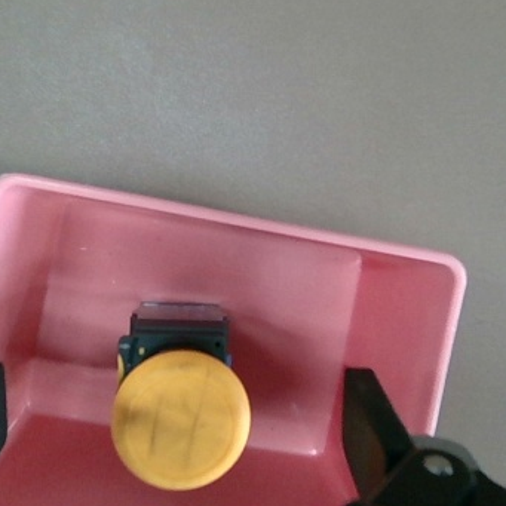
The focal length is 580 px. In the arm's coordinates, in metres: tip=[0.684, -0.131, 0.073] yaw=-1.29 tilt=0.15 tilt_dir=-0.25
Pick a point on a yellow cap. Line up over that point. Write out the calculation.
Yellow cap: at (180, 417)
Where the gripper would land: (179, 381)
Offset right in the picture ≈ 0.000 m
Offset up in the picture ≈ -0.007 m
Picture right, in the arm's axes = (cos(yaw), sin(yaw)) = (cos(-1.29), sin(-1.29)) = (0.277, -0.961)
Picture up, in the arm's axes = (-sin(yaw), cos(yaw)) = (0.961, 0.277)
Move = offset right × picture right + offset up × picture up = 0.000 × (0.277, -0.961) + (-0.007) × (0.961, 0.277) = (-0.007, -0.002) m
Goal = tip + move = (0.684, -0.131) + (-0.007, -0.002) = (0.677, -0.133) m
Distance to move = √((-0.007)² + (-0.002)²) = 0.007 m
Lined up already (within 0.02 m)? 0.007 < 0.02, so yes
